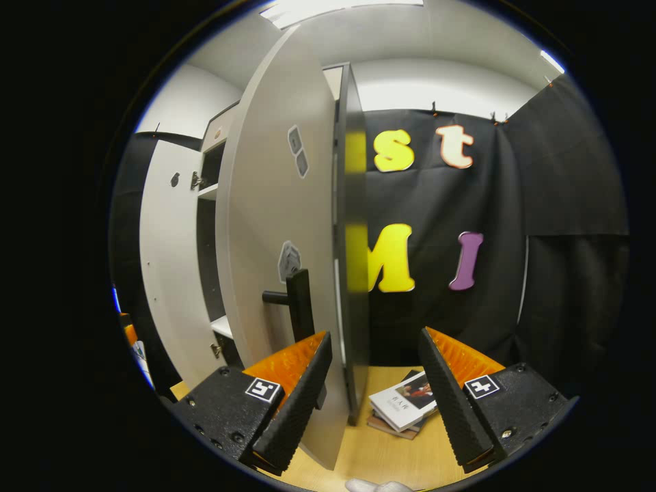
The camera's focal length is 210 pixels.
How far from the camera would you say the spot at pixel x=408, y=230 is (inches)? Around 29.6 in.
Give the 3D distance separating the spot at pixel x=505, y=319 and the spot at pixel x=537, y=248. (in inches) Around 16.1 in.
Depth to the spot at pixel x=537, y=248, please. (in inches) Around 19.3 in.
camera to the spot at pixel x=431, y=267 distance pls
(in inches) Around 28.9 in.
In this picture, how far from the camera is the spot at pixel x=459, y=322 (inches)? Around 27.7 in.
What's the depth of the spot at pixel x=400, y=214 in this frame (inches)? Around 29.8 in.
